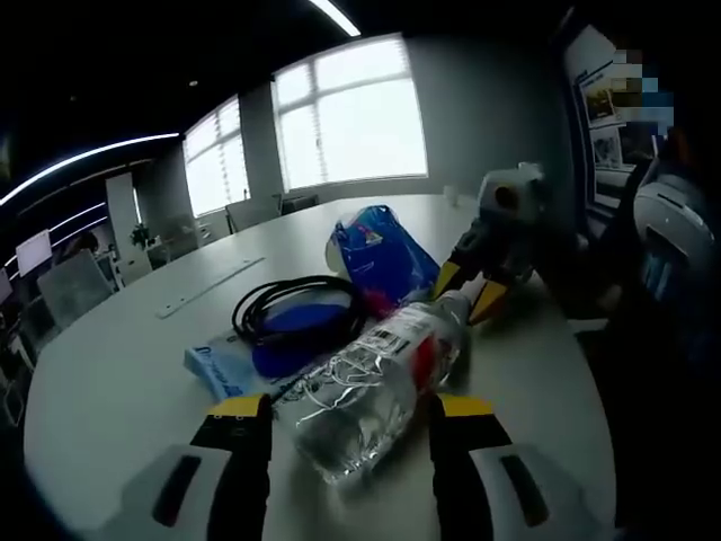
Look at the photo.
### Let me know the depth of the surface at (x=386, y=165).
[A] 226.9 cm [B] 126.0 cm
[A]

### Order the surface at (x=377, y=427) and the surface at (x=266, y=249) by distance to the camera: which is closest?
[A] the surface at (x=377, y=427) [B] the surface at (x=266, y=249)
[A]

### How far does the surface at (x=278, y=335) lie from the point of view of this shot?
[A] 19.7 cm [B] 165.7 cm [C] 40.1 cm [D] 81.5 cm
[A]

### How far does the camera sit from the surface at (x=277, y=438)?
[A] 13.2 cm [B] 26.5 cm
[A]

